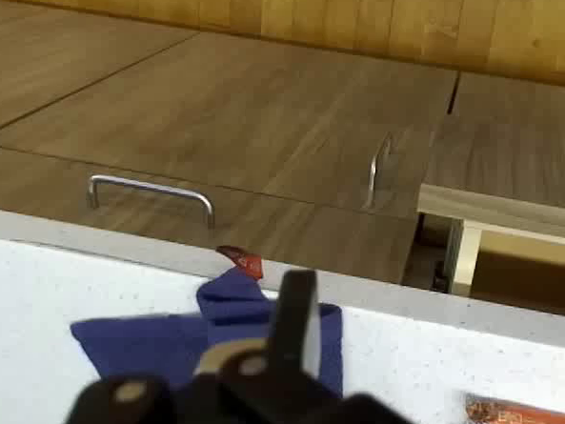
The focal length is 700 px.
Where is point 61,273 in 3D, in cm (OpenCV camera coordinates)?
(-14.3, 4.1, 48.2)

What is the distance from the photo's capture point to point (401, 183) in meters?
0.726

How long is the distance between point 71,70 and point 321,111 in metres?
0.363

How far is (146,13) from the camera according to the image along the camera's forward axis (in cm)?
139.2

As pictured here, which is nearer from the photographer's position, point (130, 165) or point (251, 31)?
point (130, 165)

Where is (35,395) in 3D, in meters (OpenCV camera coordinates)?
(-0.177, 0.134, 0.534)

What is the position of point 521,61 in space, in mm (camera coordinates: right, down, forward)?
(425, -269, 1206)

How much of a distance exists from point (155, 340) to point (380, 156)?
40.0 centimetres

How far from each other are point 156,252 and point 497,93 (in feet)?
2.545

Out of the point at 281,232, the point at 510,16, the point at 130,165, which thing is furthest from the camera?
the point at 510,16

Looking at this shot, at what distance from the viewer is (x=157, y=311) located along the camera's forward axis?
1.538 feet

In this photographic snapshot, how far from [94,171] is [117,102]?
8.95 inches

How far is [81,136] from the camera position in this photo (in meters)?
0.800

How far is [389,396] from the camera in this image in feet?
1.444

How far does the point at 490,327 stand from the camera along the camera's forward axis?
1.364ft

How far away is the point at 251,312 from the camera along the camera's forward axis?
1.438ft

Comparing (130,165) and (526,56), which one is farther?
(526,56)

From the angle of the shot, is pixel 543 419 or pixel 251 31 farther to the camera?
pixel 251 31

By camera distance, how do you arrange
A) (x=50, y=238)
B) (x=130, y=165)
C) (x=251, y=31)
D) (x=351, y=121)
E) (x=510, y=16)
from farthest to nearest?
(x=251, y=31), (x=510, y=16), (x=351, y=121), (x=130, y=165), (x=50, y=238)

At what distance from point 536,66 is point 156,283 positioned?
959mm

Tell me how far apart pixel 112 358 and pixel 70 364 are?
4.7 cm

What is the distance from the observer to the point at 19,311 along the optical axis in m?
0.504

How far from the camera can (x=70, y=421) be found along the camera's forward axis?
0.107m
